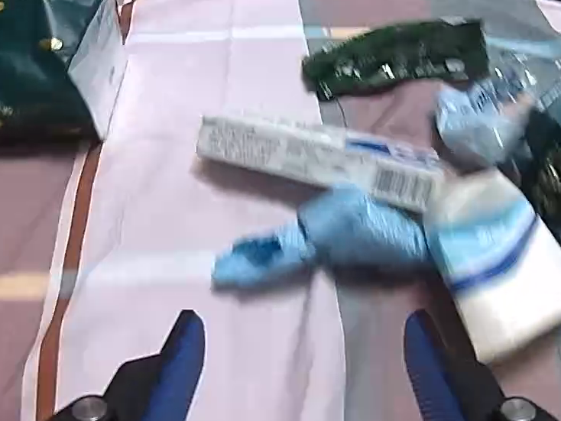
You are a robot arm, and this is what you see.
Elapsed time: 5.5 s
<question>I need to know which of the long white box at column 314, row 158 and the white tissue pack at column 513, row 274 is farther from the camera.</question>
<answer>The long white box</answer>
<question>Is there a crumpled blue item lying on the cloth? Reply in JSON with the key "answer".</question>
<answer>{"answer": "yes"}</answer>
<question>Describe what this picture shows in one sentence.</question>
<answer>A gripper with two dark and blue fingers reaches toward a crumpled blue item, a long white box and other packages and wrappers on a striped, checked cloth.</answer>
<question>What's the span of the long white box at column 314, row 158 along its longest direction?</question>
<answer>0.13 m</answer>
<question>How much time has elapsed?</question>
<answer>5.5 s</answer>
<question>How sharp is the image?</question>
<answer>Somewhat blurry</answer>
